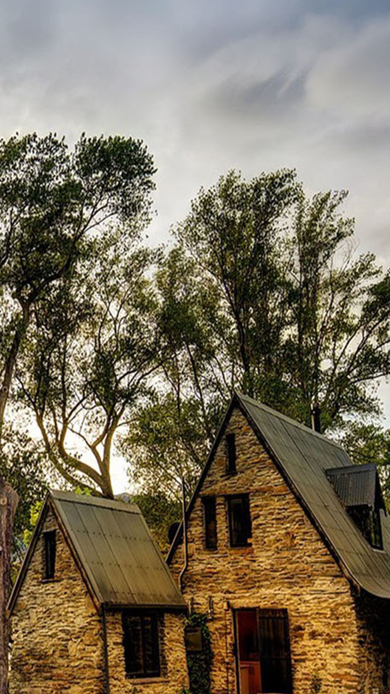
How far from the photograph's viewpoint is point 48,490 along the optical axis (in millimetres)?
23739

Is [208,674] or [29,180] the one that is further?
[29,180]

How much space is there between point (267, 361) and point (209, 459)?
10.2 m

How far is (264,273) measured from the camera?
3159 cm

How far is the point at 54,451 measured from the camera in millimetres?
29231

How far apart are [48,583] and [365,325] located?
17338 millimetres

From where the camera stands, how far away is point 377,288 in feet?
101

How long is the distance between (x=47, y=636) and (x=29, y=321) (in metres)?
10.8

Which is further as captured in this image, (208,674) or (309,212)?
(309,212)

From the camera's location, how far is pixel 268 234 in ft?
103

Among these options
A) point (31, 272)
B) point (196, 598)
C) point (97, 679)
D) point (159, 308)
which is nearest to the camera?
point (97, 679)

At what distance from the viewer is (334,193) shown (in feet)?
104

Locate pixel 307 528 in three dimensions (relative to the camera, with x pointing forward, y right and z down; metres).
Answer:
(19.57, 2.90, 4.69)

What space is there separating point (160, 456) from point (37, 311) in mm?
8033

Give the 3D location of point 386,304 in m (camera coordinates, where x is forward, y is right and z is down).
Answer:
(30.99, 7.74, -1.72)

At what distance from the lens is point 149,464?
103ft

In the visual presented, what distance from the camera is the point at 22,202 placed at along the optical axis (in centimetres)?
2474

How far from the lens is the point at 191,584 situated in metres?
21.7

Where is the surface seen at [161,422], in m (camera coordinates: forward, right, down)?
(30.62, -1.33, 3.02)

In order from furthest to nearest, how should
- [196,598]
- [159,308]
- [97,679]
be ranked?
[159,308] → [196,598] → [97,679]

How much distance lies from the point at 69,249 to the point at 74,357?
16.4 ft

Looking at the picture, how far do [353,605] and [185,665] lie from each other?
16.5 feet

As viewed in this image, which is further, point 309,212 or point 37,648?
point 309,212
